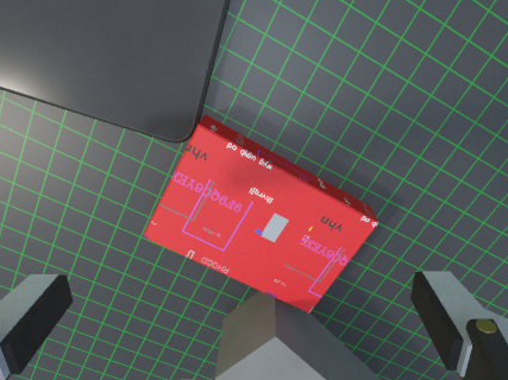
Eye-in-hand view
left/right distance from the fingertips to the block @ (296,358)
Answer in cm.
2.1cm to the right
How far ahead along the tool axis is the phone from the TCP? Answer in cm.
7.7cm
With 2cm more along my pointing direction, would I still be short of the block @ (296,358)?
Yes
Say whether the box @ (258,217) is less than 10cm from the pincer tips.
Yes
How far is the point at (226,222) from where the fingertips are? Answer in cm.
6.7cm
